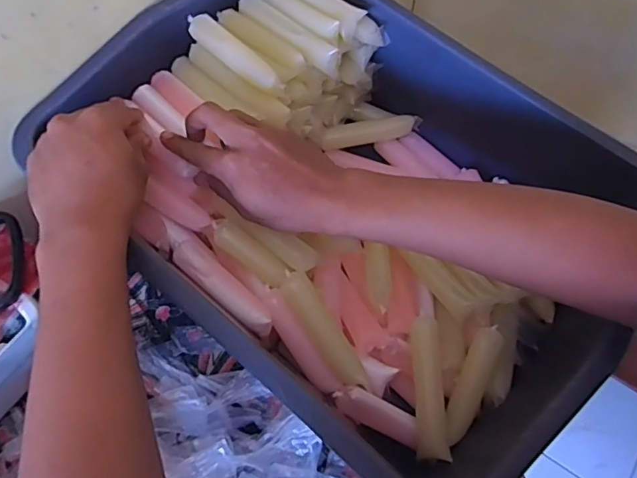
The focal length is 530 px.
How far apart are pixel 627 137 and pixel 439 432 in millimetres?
854

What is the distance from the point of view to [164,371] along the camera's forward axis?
51.1 cm

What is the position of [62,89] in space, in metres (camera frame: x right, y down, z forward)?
(-0.226, -0.133, 0.491)

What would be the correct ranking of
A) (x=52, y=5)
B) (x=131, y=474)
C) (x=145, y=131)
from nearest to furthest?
1. (x=131, y=474)
2. (x=52, y=5)
3. (x=145, y=131)

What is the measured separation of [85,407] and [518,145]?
431mm

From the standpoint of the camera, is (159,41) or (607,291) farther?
(159,41)

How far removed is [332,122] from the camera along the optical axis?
1.935 ft

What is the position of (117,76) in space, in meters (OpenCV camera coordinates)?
(-0.185, -0.151, 0.509)

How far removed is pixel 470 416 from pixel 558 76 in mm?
822

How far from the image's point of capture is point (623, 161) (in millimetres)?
445

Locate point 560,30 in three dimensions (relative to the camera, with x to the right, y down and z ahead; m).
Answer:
(0.454, -0.391, 0.948)

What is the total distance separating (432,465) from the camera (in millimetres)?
452

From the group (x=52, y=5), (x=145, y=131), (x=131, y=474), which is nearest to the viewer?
(x=131, y=474)

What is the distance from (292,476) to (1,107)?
0.393 metres

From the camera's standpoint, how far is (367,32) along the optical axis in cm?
54.4

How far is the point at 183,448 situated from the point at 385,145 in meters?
0.370

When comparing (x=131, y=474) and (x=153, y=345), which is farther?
(x=153, y=345)

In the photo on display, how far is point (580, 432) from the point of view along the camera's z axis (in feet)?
3.525

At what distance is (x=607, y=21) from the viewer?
87.4 centimetres

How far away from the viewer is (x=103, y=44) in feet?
1.642

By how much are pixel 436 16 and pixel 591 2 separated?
29.3 centimetres

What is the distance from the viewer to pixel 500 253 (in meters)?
0.378

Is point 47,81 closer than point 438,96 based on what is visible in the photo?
Yes
